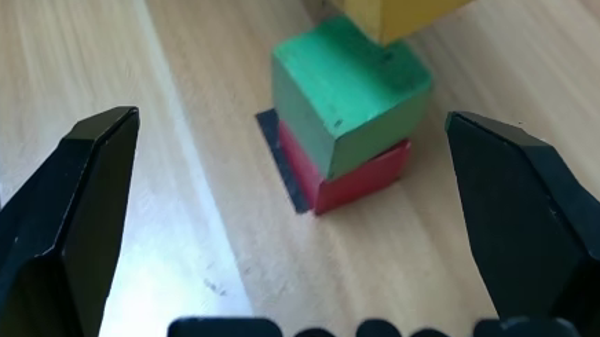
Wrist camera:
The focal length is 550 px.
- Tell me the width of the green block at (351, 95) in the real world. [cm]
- 5.1 cm
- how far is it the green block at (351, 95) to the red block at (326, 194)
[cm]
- 5.4 cm
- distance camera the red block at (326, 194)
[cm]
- 21.7 cm
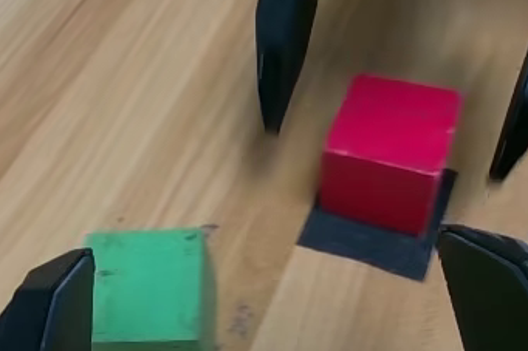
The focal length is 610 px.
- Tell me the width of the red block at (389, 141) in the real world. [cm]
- 4.1 cm
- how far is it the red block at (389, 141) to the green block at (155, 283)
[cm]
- 9.5 cm
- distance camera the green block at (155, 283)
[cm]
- 19.7 cm
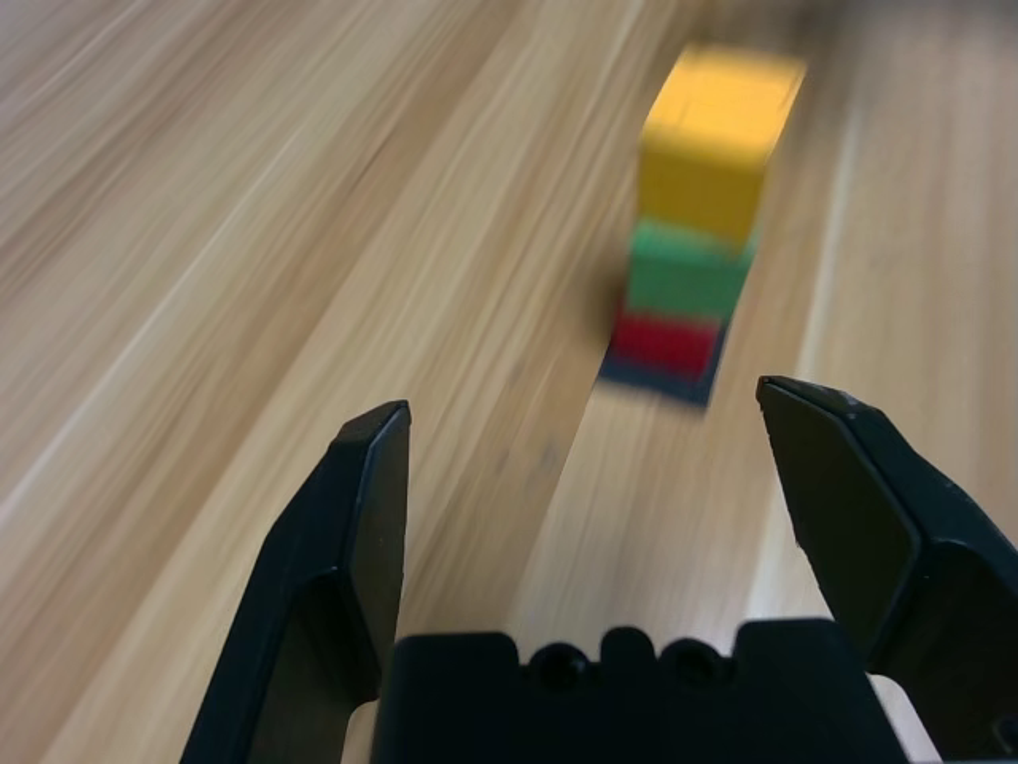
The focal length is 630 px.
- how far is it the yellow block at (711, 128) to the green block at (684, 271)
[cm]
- 5.4 cm
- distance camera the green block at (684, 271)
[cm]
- 22.4 cm
